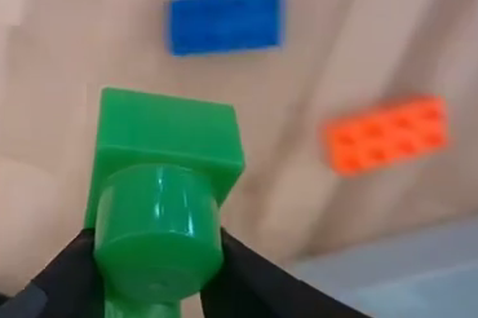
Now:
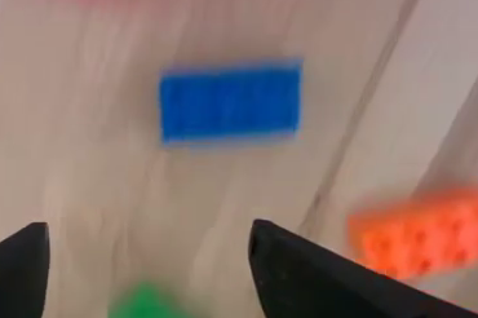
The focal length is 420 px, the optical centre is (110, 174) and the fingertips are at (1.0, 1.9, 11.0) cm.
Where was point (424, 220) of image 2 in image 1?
[381, 121]
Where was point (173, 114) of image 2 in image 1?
[181, 31]
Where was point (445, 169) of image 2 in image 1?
[399, 79]
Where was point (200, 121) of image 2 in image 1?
[202, 36]
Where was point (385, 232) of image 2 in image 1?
[350, 131]
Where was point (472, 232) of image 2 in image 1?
[418, 129]
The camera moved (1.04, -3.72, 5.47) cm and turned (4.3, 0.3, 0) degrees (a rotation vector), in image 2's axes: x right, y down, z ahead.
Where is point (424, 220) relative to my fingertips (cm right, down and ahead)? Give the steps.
Same point in image 1: (381, 121)
Lens distortion: small
With the camera's turn undone = (381, 121) rotated by (-4.3, -0.3, 0) degrees = (376, 153)
Parallax in y = 153 - 220 = -67 px
Pixels from centre = 153 - 174 = -21 px
Depth = (focal length × move down - pixels from centre × move ahead) / parallax = (420 × (-3.72) - (-21) × 5.47) / (-67) = (-1562.4 - (-114.87)) / (-67) = -1447.53 / (-67) = 21.6 cm
Right of the camera ≈ 16.4 cm
Down from the camera ≈ 2.4 cm
Offset = (right, down, depth) - fingertips = (16.4, 2.4, 21.6) - (1.0, 1.9, 11.0) = (15.4, 0.5, 10.6) cm
Between the fingers? no
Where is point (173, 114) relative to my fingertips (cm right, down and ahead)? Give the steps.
Same point in image 1: (181, 31)
Lens distortion: small
With the camera's turn undone = (181, 31) rotated by (-4.3, -0.3, 0) degrees = (177, 65)
Parallax in y = 65 - 114 = -49 px
Pixels from centre = 65 - 174 = -109 px
Depth = (focal length × move down - pixels from centre × move ahead) / parallax = (420 × (-3.72) - (-109) × 5.47) / (-49) = (-1562.4 - (-596.23)) / (-49) = -966.17 / (-49) = 19.7 cm
Right of the camera = (x - centre x) × depth / focal length = (173 - 110) × 19.7 / 420 = 3.0 cm
Down from the camera = (y - centre y) × depth / focal length = (114 - 174) × 19.7 / 420 = -2.8 cm
Offset = (right, down, depth) - fingertips = (3.0, -2.8, 19.7) - (1.0, 1.9, 11.0) = (2.0, -4.7, 8.7) cm
Between the fingers? no
